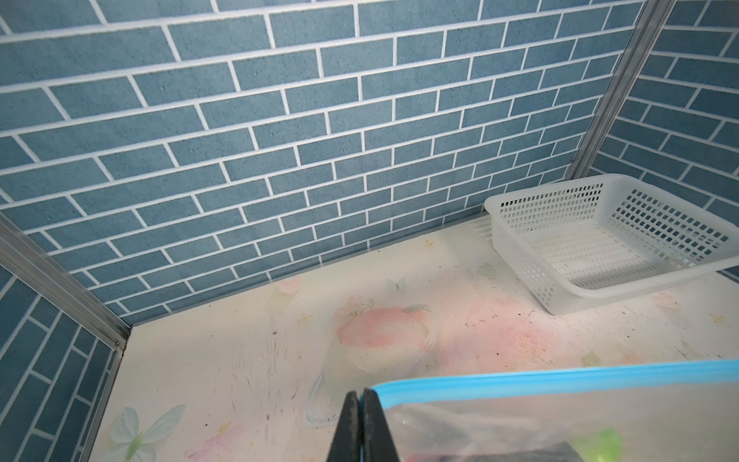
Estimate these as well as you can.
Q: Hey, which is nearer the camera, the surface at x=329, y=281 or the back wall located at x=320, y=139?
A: back wall located at x=320, y=139
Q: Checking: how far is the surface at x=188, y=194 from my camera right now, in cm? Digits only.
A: 43.6
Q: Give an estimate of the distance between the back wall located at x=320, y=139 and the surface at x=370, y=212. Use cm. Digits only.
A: 19.3
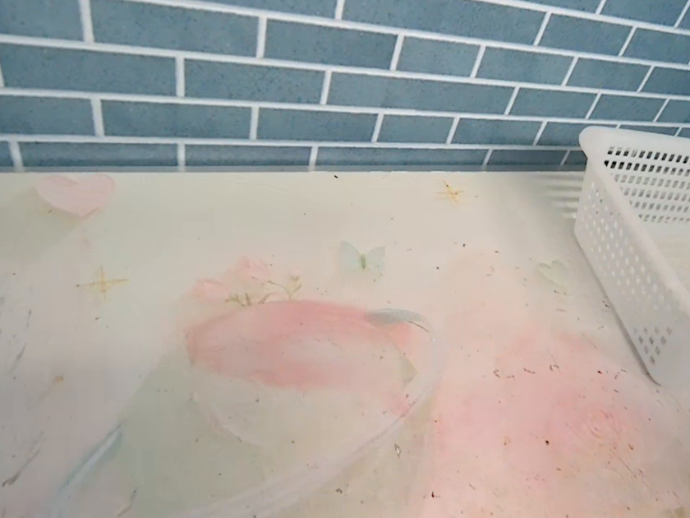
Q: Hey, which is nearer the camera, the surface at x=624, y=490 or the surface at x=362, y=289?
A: surface at x=624, y=490
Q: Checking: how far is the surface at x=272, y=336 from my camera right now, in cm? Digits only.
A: 42.7
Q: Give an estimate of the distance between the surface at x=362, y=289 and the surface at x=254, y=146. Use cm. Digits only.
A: 19.0
